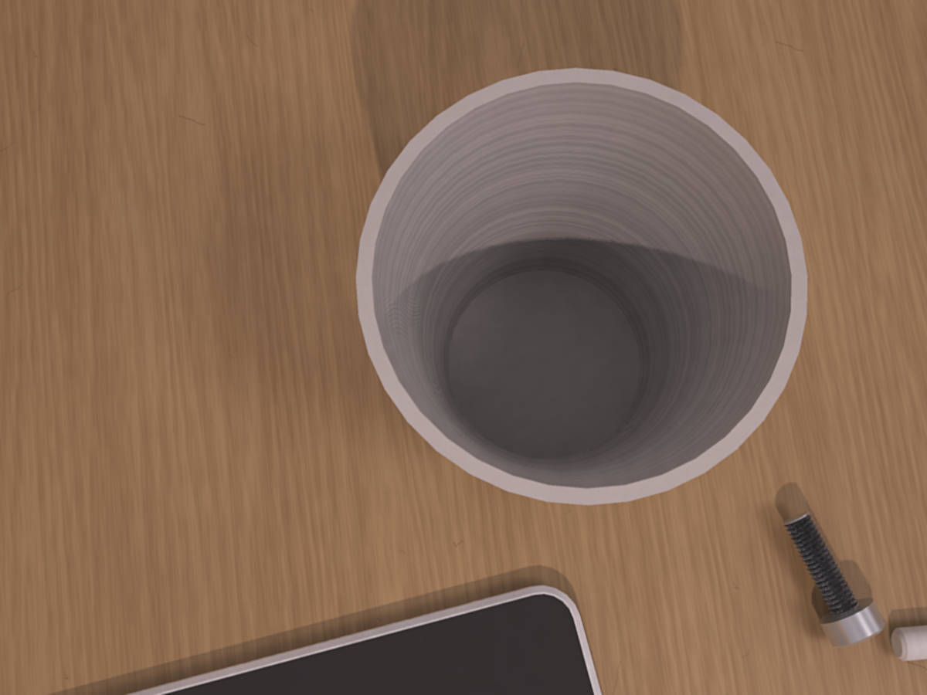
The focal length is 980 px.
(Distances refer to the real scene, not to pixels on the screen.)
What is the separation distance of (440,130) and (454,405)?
91 mm

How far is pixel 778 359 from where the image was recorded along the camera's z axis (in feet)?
0.597

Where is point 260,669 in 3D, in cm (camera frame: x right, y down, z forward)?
(-5.3, 8.4, 25.5)

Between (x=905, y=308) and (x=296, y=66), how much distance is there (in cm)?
19.4

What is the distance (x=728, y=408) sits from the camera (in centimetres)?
19.3

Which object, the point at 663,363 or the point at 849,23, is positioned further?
the point at 849,23

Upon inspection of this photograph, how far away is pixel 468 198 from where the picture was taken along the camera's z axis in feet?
0.732

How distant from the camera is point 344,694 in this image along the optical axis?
9.97 inches

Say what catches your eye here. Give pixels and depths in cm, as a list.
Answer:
- bolt (833, 588): 25.5 cm

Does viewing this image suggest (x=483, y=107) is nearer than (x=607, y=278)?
Yes

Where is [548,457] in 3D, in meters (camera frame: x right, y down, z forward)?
(0.024, 0.030, 0.269)

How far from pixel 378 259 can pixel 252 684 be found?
0.422ft

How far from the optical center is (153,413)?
0.905 feet

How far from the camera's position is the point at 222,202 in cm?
28.8

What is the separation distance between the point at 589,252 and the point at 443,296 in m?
0.042

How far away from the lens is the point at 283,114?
29.3cm

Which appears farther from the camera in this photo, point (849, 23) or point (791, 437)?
point (849, 23)

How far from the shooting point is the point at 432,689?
9.98 inches
